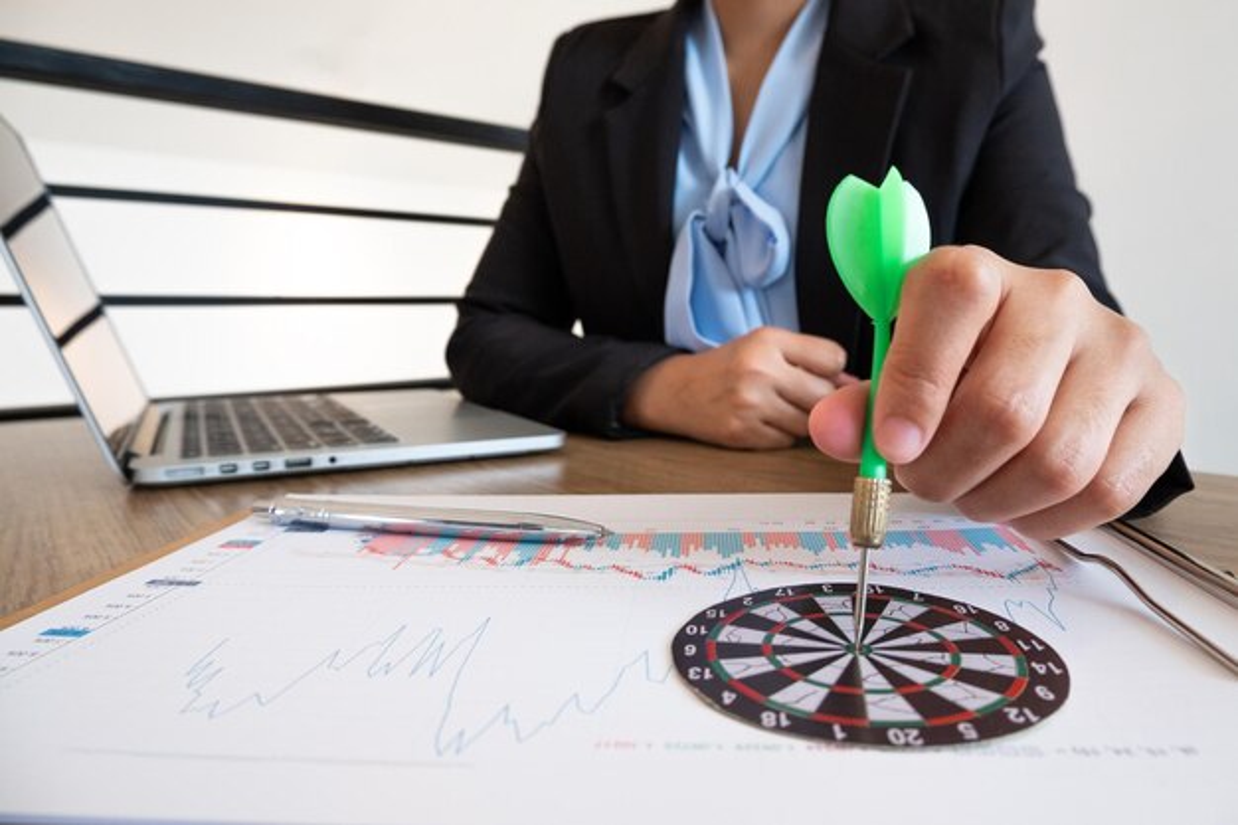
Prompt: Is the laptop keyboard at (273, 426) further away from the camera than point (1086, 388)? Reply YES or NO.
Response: YES

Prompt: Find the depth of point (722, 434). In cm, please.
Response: It's about 64.3 cm away.

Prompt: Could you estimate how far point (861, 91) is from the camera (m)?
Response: Point (861, 91) sits about 0.750 m away.

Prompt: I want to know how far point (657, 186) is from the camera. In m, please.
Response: Estimated at 0.830 m.

